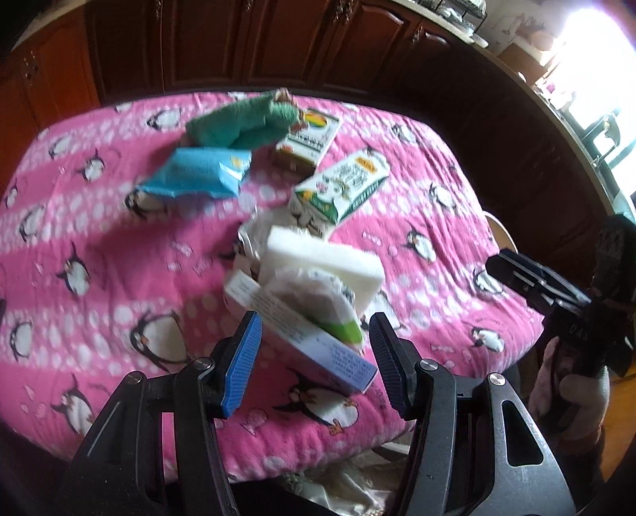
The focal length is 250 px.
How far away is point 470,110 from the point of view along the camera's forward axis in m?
1.015

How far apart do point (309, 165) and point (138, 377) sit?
24.1 cm

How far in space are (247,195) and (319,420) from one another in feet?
0.702

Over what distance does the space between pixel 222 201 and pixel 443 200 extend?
304 mm

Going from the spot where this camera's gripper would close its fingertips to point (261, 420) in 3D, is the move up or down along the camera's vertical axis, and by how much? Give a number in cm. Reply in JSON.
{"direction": "down", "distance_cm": 6.7}

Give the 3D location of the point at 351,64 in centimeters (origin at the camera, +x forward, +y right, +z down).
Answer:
(98.6, 19.6, -104.3)

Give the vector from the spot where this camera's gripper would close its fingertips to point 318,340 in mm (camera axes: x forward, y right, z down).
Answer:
(7, 2, 12)

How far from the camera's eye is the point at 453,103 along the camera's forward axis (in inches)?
43.76

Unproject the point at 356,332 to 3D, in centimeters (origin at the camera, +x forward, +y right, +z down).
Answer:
(14.8, 2.6, 4.6)

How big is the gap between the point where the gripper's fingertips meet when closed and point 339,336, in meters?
0.024

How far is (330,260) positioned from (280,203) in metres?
0.109

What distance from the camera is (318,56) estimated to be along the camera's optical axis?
0.919 m

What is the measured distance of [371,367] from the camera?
0.128 metres

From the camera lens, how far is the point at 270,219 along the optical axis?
21.2 cm

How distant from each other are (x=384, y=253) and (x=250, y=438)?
21.7 cm

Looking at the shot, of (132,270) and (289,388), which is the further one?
(132,270)

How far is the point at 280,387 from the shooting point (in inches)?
6.13

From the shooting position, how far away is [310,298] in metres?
0.136

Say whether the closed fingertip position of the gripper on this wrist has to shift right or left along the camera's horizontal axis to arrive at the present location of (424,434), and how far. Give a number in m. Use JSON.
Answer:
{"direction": "right", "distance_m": 0.028}

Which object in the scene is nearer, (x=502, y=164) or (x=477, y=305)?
(x=477, y=305)

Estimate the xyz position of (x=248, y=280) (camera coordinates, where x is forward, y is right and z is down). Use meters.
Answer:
(0.155, -0.043, 0.013)

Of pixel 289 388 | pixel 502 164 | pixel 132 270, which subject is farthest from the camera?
pixel 502 164

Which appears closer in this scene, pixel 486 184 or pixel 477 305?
pixel 477 305

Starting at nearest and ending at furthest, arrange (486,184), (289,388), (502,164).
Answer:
(289,388), (502,164), (486,184)

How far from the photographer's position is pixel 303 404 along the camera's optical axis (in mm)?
144

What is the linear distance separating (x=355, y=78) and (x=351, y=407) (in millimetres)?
1474

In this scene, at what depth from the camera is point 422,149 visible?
365 mm
